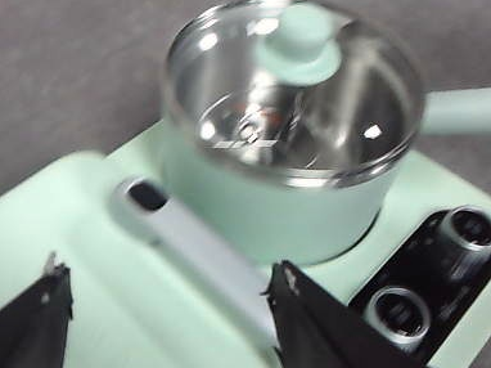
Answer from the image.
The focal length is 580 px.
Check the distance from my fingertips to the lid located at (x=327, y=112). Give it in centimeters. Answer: 29.2 centimeters
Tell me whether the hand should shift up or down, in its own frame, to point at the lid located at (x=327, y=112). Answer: down
